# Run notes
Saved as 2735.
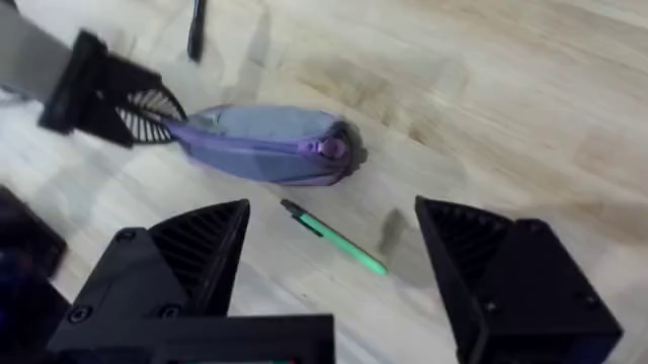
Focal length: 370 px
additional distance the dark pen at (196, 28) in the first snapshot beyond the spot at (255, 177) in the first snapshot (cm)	10.0
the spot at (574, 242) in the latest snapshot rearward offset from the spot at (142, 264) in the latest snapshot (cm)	21.6
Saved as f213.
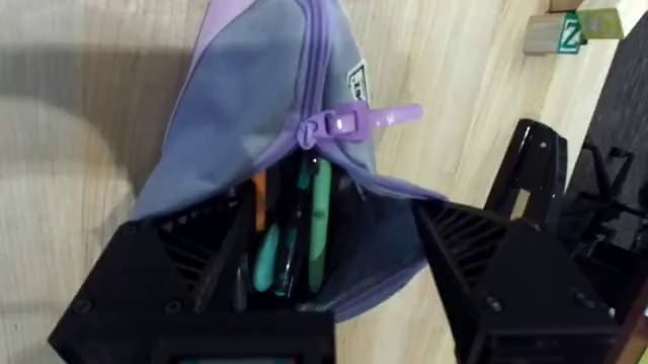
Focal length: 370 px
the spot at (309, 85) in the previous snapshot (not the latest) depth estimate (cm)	45.1
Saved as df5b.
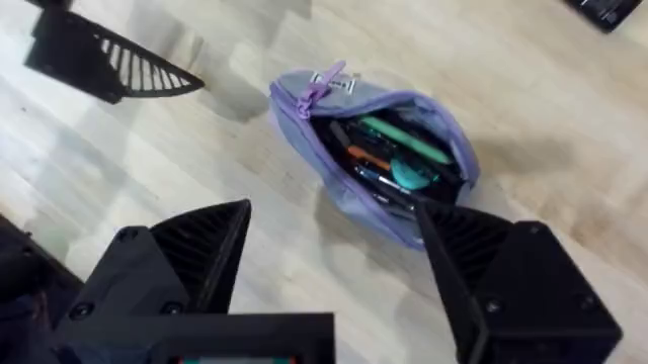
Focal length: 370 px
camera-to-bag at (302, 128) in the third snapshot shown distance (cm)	30.9
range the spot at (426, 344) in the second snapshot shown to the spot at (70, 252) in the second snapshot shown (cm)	32.8
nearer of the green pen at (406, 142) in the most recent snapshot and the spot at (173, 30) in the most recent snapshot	green pen at (406, 142) in the most recent snapshot
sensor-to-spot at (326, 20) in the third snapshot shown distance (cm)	39.2
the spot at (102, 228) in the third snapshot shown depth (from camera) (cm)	45.2
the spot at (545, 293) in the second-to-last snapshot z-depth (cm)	10.8
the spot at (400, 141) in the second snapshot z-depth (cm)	28.5
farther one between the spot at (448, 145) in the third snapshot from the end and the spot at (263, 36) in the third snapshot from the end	spot at (263, 36) in the third snapshot from the end
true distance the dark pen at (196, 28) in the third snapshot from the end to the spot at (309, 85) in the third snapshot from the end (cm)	19.2
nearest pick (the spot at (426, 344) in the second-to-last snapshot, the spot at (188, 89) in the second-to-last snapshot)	spot at (188, 89) in the second-to-last snapshot
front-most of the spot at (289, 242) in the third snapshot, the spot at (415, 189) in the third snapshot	spot at (415, 189) in the third snapshot
